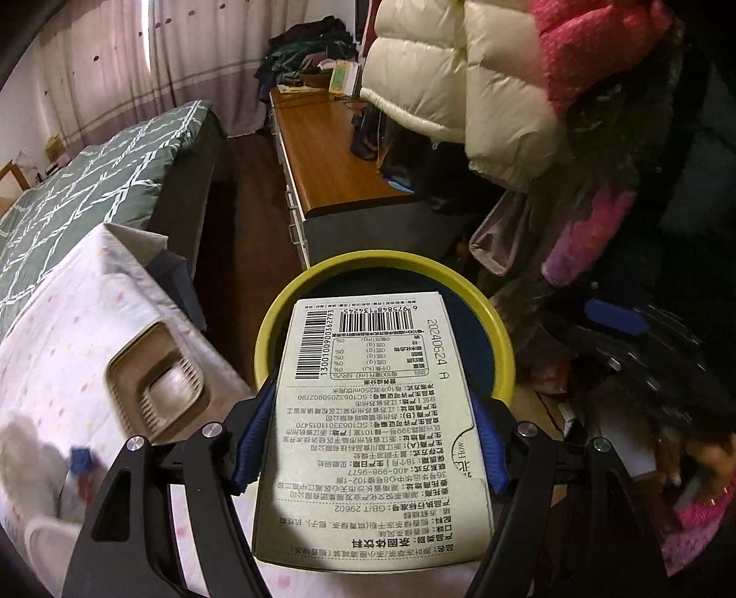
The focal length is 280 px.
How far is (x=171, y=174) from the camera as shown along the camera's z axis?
0.765 metres

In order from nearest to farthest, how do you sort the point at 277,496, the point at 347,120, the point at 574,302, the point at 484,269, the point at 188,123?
the point at 277,496 → the point at 574,302 → the point at 484,269 → the point at 347,120 → the point at 188,123

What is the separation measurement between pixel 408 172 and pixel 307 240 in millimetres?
272

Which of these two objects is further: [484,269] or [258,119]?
[258,119]

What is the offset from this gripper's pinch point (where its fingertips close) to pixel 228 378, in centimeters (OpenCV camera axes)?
(-11.5, 2.9, 8.2)

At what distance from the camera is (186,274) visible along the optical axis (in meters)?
0.435

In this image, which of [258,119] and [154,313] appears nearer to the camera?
[154,313]

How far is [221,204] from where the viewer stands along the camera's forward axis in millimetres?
1560

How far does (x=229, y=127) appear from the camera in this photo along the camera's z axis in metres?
2.045

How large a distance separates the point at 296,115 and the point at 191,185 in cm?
53.4

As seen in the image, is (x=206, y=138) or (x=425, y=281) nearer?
(x=425, y=281)

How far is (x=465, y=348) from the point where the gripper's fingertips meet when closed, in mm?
186

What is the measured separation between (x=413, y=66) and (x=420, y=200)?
36.5cm

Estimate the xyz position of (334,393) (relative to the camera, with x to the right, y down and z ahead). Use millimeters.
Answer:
(-11, 32, 96)

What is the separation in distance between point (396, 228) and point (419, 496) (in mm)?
638

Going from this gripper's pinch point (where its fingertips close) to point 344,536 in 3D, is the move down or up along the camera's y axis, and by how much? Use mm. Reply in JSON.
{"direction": "down", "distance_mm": 32}

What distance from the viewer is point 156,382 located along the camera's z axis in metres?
0.140

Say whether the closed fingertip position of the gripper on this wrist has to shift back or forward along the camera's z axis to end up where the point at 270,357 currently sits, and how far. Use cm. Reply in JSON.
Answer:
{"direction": "forward", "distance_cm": 9.8}

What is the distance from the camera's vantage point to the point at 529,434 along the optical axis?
2.62 inches

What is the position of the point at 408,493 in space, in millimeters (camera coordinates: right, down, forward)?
(13, 57, 70)

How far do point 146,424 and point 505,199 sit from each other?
423 mm

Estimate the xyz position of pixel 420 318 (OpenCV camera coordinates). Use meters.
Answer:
(0.024, 0.006, 0.120)

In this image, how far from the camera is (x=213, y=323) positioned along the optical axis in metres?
1.068

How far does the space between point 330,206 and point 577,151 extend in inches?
18.48

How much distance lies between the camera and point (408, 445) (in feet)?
0.267

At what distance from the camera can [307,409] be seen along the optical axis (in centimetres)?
9.2

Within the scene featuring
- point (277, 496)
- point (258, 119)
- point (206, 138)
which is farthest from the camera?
point (258, 119)
